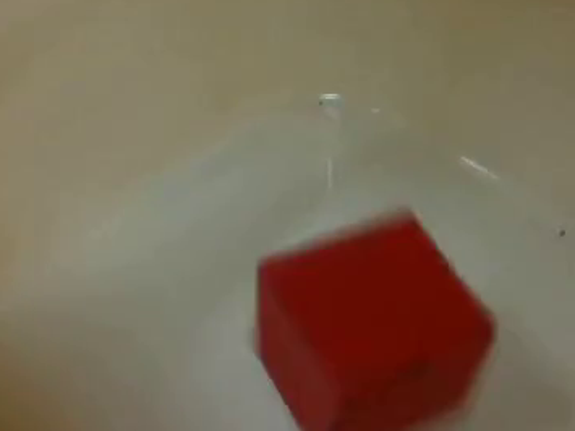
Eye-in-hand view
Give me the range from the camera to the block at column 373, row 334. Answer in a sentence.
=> The camera's distance to the block at column 373, row 334 comes out to 0.251m.
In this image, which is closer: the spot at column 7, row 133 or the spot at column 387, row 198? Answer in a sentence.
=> Of the spot at column 7, row 133 and the spot at column 387, row 198, the camera is closer to the spot at column 7, row 133.
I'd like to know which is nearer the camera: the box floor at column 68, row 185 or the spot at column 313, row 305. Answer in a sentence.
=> In the comparison between the box floor at column 68, row 185 and the spot at column 313, row 305, the closer to the camera is the spot at column 313, row 305.
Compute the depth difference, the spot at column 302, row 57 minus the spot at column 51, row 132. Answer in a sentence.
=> Depth-wise, the spot at column 302, row 57 exceeds the spot at column 51, row 132 by 0.063m.
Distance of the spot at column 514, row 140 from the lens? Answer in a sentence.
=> The estimated depth of the spot at column 514, row 140 from the camera is 0.336m.
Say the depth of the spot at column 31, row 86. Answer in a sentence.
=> The camera sees the spot at column 31, row 86 at a depth of 0.283m.
